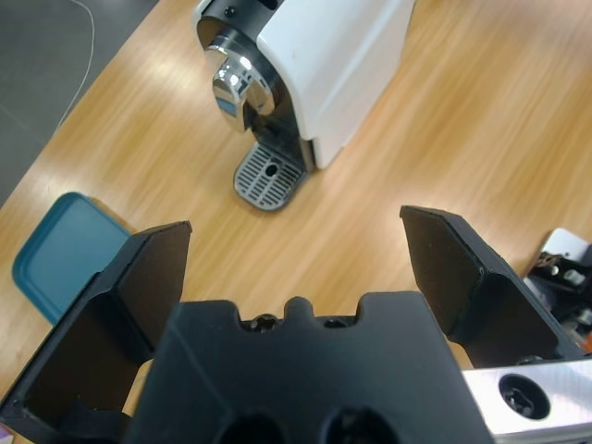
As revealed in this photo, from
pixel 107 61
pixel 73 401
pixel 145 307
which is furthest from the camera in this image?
pixel 107 61

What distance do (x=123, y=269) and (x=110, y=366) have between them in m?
0.03

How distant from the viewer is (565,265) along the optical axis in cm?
29.5

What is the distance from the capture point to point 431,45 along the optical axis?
0.39 meters

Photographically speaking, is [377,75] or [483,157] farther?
[483,157]

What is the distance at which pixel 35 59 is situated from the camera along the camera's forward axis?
1.49 m

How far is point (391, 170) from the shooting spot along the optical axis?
36.7 cm

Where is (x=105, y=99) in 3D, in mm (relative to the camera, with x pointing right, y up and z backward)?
(-320, 229, -444)

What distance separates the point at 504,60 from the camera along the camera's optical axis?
36.8 centimetres

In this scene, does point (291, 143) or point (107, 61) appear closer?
point (291, 143)

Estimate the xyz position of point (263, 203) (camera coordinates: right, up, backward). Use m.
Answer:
(-0.051, 0.048, -0.357)

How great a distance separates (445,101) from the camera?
37.1cm

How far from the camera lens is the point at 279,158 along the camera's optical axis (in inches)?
14.30

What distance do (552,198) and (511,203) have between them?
0.05 m

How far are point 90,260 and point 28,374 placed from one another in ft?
1.42

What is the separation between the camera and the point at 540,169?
1.122ft

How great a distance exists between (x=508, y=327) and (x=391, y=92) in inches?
15.45

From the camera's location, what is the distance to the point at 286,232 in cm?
37.4

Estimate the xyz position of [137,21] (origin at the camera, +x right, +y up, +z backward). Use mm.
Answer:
(-868, 1152, -1419)

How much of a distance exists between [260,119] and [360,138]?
0.507 feet

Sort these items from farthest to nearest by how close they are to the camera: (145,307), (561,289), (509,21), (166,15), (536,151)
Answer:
(166,15) → (509,21) → (536,151) → (561,289) → (145,307)

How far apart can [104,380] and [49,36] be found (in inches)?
91.94

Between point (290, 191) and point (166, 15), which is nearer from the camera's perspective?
point (290, 191)
